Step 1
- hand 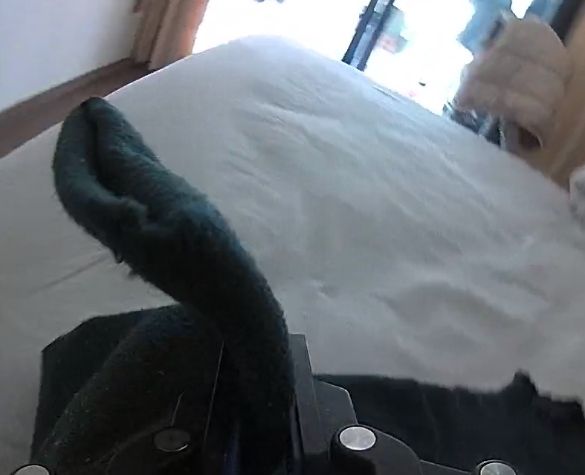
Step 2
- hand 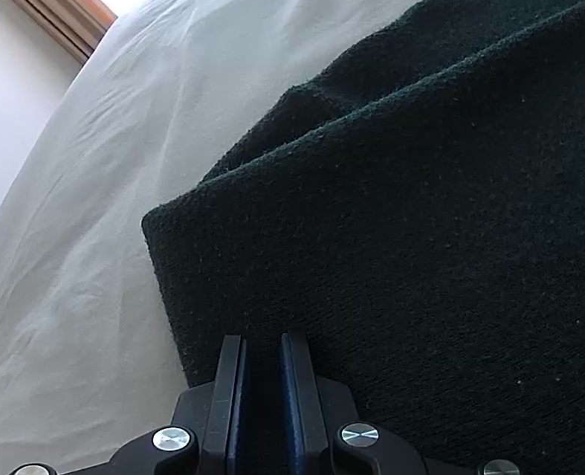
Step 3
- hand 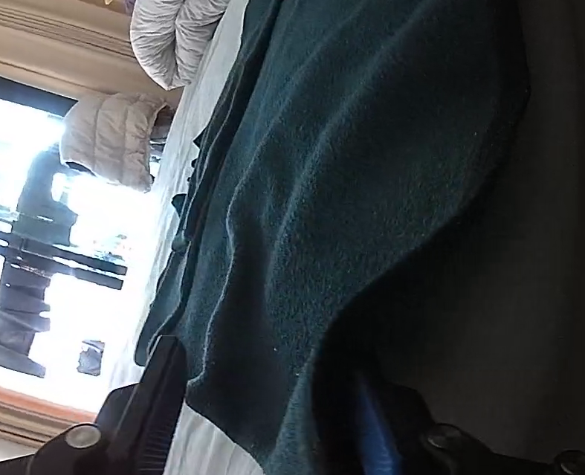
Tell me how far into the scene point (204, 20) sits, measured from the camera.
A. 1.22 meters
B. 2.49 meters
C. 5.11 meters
A. 1.22 meters
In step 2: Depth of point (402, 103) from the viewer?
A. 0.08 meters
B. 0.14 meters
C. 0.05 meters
B. 0.14 meters
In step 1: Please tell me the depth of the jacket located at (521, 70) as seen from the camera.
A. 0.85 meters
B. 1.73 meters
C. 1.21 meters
B. 1.73 meters
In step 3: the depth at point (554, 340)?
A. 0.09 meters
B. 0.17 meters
A. 0.09 meters
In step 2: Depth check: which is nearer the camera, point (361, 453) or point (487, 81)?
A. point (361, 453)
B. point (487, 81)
A. point (361, 453)
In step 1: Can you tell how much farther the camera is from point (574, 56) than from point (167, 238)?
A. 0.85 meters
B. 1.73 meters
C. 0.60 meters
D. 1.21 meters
B. 1.73 meters
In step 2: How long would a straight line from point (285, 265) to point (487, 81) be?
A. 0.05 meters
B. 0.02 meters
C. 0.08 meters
C. 0.08 meters
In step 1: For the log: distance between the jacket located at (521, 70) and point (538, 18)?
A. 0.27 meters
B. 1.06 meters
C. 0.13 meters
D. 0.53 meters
A. 0.27 meters
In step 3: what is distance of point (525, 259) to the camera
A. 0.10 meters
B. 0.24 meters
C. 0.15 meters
A. 0.10 meters
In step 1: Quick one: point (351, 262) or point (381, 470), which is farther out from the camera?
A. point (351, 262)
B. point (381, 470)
A. point (351, 262)
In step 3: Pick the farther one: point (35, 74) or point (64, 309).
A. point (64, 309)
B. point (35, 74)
A. point (64, 309)
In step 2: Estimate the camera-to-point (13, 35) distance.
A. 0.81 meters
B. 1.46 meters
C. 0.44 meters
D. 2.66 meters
B. 1.46 meters
